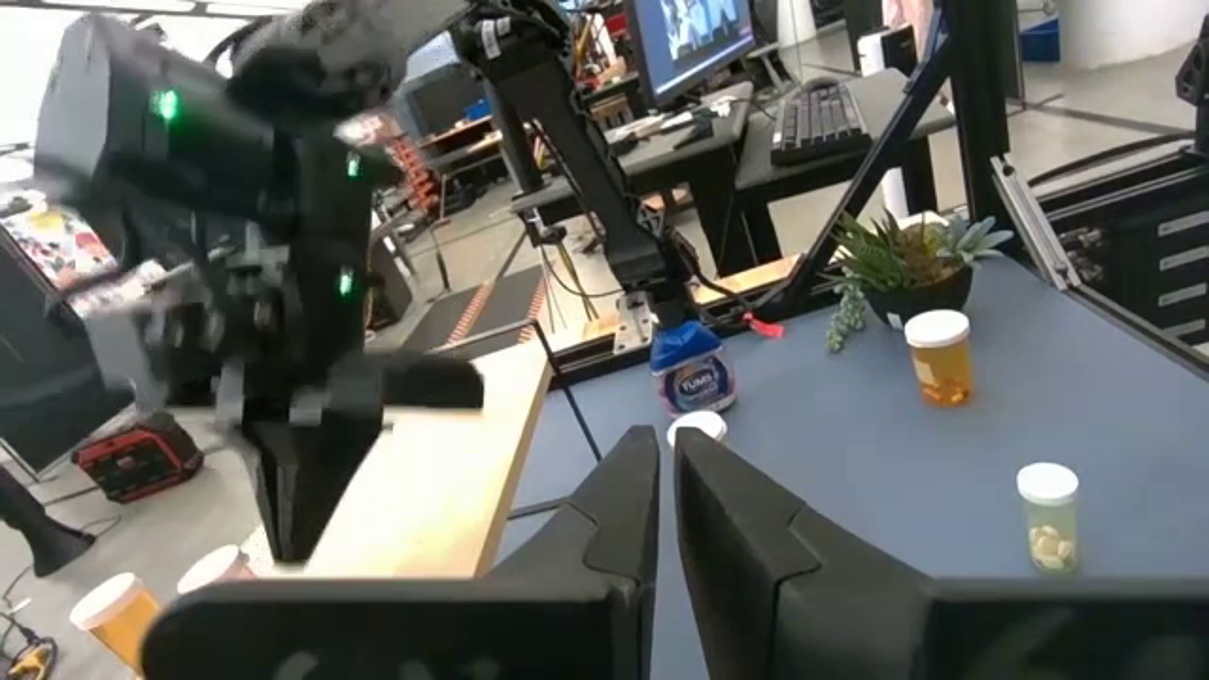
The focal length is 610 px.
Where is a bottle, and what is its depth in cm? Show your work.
Position in the image: (690, 367)
Opposite edges: (654, 378), (725, 360)
Size in the image = sqrt((725 - 654)^2 + (378 - 360)^2) = 73 px
Physical size ≈ 6.9 cm
Distance = focal length * physical size / size in the image = 610 * 6.9 / 73 = 57.7 cm
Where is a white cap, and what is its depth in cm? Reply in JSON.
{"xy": [937, 329], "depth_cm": 47.2}
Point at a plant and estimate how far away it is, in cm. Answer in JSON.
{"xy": [896, 257], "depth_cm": 55.4}
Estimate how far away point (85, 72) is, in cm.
23.0
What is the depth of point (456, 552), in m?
0.315
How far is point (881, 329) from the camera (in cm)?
61.2
